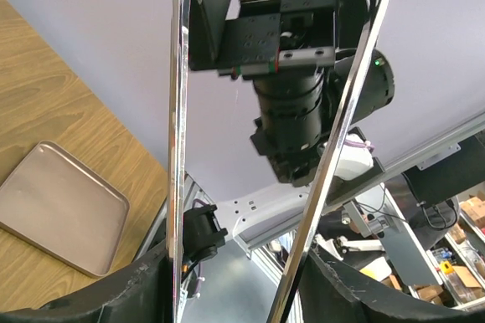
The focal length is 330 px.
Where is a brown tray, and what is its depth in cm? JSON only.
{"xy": [52, 202], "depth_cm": 49.6}
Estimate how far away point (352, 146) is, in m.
0.477
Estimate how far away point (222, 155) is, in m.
0.852
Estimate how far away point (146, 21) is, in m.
0.689
